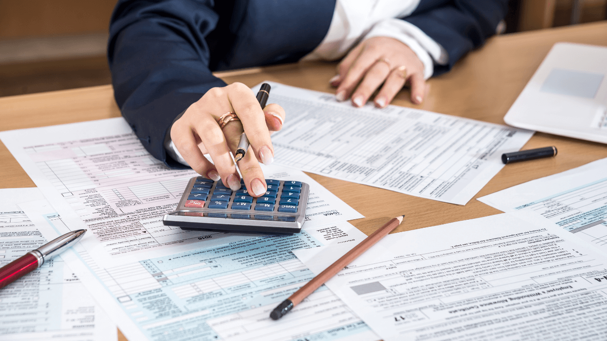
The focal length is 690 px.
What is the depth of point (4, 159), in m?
0.683
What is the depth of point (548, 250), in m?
0.553
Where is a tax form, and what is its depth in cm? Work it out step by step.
Pixel: (391, 145)
Endpoints: (275, 133), (503, 164)
Span in pixels = √((503 - 275)² + (164 - 133)²) = 230 px
Physical span ≈ 24.4 cm
Depth = focal length · physical span / span in pixels = 690 · 24.4 / 230 = 73.2 cm
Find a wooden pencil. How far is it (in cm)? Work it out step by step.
Pixel: (335, 269)
Endpoints: (271, 317), (403, 215)
Span in pixels = √((403 - 271)² + (317 - 215)²) = 167 px
Physical span ≈ 12.6 cm
Depth = focal length · physical span / span in pixels = 690 · 12.6 / 167 = 52.1 cm
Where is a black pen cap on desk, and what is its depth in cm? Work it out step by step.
Pixel: (528, 155)
Endpoints: (501, 159), (556, 150)
Span in pixels = √((556 - 501)² + (159 - 150)²) = 56 px
Physical span ≈ 5.6 cm
Depth = focal length · physical span / span in pixels = 690 · 5.6 / 56 = 69.0 cm
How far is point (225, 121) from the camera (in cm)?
61.6
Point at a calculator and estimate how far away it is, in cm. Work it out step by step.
Pixel: (241, 208)
Endpoints: (164, 215), (305, 207)
Span in pixels = √((305 - 164)² + (215 - 207)²) = 141 px
Physical span ≈ 11.6 cm
Depth = focal length · physical span / span in pixels = 690 · 11.6 / 141 = 56.8 cm
